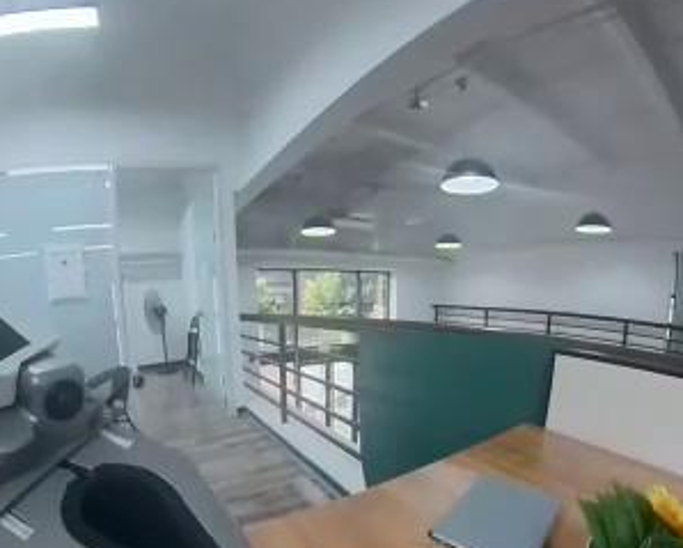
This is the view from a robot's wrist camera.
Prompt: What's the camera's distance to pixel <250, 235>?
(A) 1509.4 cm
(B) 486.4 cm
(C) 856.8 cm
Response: B

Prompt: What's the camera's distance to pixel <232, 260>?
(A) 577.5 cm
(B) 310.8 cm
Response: B

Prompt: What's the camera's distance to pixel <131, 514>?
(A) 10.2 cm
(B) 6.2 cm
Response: A

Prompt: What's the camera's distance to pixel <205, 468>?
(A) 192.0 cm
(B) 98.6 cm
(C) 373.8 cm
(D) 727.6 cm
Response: A

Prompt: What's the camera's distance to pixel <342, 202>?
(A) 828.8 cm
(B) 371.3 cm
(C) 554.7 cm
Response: C

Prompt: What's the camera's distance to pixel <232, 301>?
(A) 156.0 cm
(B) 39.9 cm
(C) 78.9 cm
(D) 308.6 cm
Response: D

